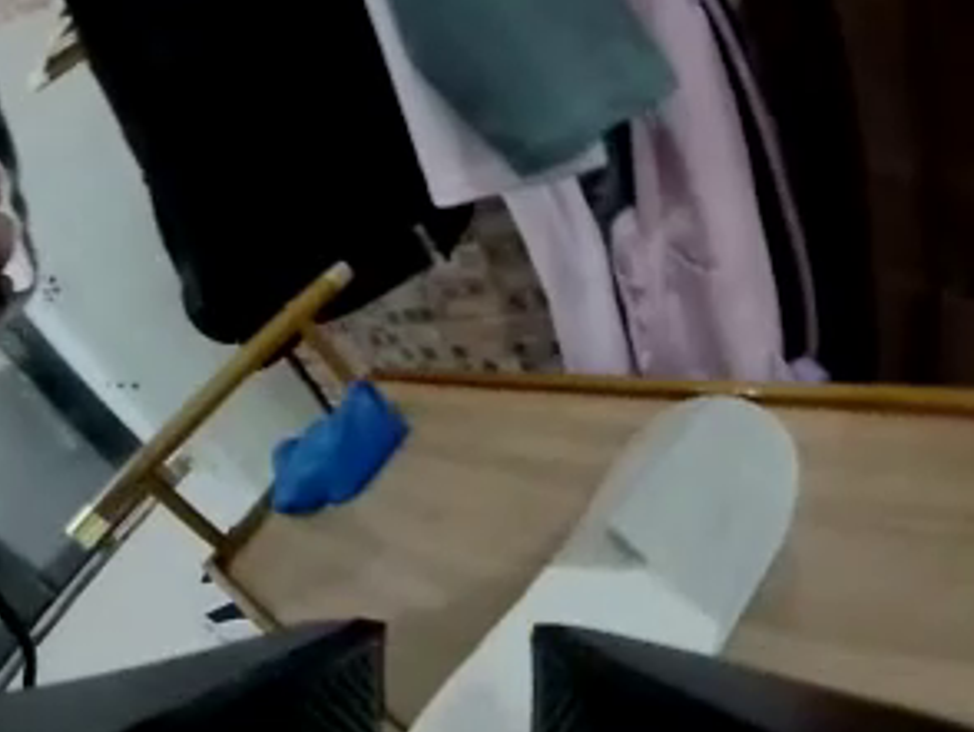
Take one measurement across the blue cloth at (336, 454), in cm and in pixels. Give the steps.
True span ~ 15.2 cm
Opposite edges: (272, 507), (393, 408)
Apparent span = sqrt((393 - 272)**2 + (507 - 408)**2) = 156 px
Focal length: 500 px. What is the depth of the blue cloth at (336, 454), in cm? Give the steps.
Distance = focal length * true span / apparent span = 500 * 15.2 / 156 = 48.7 cm
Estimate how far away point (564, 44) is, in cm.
23.6
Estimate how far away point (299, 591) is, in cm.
37.9
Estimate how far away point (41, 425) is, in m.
2.058
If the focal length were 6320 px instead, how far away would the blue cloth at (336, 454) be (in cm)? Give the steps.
Distance = focal length * true span / apparent span = 6320 * 15.2 / 156 = 615.8 cm
